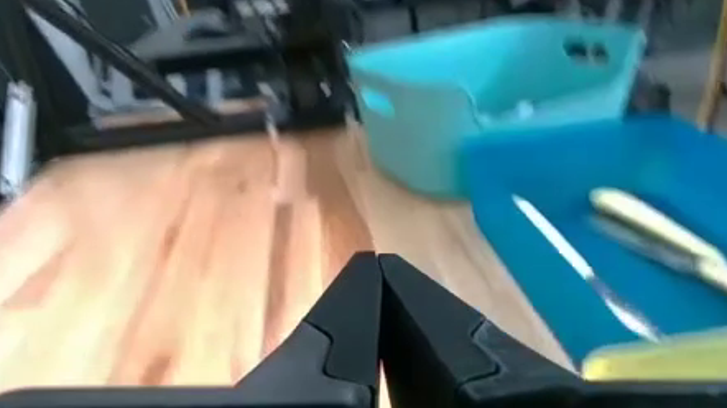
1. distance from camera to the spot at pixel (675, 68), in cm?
341.1
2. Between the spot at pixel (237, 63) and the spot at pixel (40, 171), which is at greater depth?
spot at pixel (237, 63)
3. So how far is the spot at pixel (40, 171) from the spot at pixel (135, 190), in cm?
18.6
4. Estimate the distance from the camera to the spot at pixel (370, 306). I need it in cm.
8.0
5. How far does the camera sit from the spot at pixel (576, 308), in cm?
29.9
